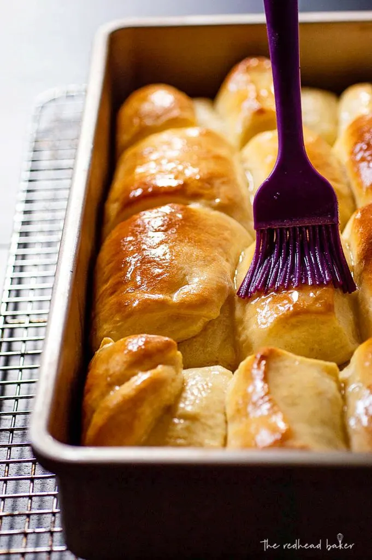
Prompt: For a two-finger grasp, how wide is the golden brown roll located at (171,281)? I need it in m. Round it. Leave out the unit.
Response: 0.07

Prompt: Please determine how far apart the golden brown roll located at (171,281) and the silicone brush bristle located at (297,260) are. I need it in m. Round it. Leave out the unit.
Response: 0.05

